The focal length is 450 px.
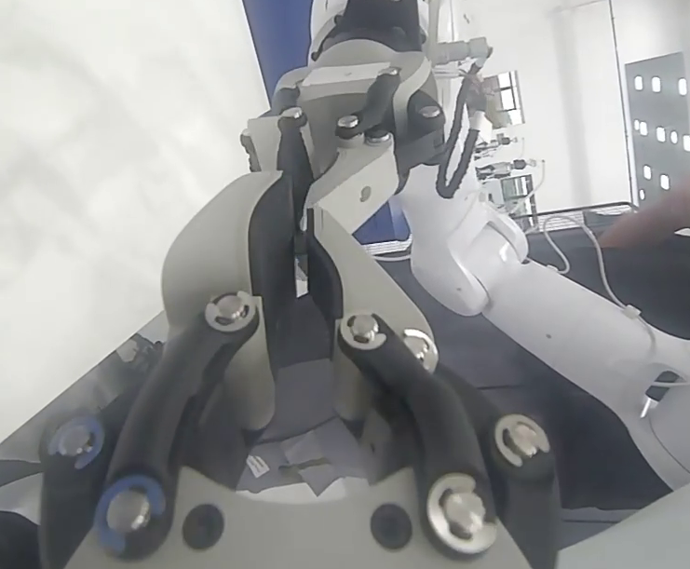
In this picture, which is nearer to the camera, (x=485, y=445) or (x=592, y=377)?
(x=485, y=445)

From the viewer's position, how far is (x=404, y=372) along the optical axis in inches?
3.35

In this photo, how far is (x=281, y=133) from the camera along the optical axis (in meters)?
0.161

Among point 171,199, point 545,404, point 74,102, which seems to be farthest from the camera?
point 545,404

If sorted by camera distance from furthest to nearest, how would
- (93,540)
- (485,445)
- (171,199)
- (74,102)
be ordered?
(171,199), (74,102), (485,445), (93,540)

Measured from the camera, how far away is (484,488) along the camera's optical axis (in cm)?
6.8

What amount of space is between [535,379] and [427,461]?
63.4 centimetres

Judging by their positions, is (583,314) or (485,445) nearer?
(485,445)

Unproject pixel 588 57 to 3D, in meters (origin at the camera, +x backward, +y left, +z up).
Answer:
(-5.995, -3.427, 3.153)

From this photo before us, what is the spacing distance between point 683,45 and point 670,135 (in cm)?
120.5

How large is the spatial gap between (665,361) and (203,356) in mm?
482

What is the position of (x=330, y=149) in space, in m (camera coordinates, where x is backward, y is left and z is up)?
(-0.192, 0.006, 0.060)

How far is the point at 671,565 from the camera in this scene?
26.4cm

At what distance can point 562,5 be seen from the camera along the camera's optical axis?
5788 mm

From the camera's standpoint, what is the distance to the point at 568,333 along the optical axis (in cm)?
48.0

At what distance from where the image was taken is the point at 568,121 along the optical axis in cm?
635.5

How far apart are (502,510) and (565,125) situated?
293.18 inches

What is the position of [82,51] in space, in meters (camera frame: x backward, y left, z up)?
(-0.339, 0.227, 0.199)

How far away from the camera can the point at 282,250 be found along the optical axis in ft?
0.398

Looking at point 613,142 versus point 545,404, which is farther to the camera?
point 613,142

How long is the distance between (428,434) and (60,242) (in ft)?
1.112

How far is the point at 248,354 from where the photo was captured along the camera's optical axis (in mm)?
89

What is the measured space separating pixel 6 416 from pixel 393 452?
0.993 ft
